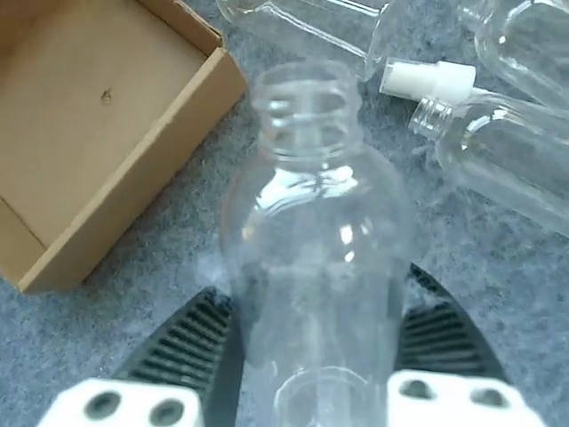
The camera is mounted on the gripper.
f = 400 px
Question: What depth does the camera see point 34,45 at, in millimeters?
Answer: 258

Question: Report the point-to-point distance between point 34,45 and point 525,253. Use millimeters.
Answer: 310

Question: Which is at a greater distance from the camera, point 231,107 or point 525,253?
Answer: point 231,107

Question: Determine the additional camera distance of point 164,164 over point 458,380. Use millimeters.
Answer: 133

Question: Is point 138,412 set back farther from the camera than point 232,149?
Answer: No.

